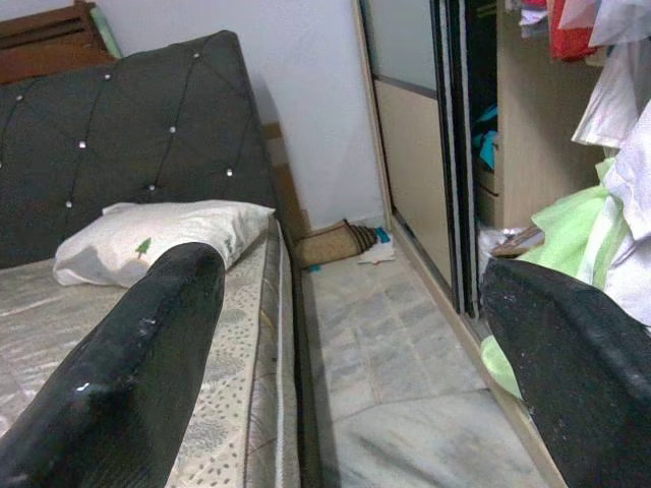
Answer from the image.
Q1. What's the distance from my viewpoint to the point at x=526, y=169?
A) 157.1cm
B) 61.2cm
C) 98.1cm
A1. C) 98.1cm

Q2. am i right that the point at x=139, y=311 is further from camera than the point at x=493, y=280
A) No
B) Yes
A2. A) No

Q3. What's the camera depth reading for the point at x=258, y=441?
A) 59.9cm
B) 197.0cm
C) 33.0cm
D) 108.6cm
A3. A) 59.9cm

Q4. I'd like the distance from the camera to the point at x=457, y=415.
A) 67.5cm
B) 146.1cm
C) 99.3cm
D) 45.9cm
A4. C) 99.3cm

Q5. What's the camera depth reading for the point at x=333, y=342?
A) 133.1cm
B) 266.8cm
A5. A) 133.1cm

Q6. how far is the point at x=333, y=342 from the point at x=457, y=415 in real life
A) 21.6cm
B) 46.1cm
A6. B) 46.1cm

